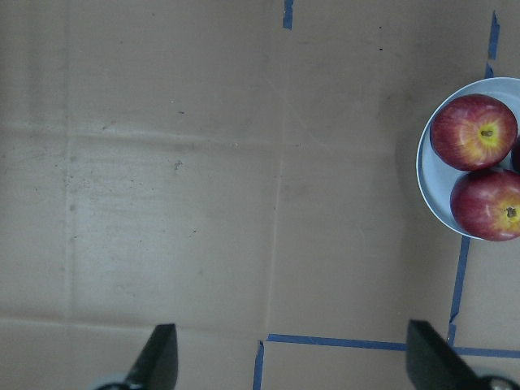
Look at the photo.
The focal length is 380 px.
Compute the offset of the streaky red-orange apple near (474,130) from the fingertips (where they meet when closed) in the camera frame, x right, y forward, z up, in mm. (196, 207, 122)
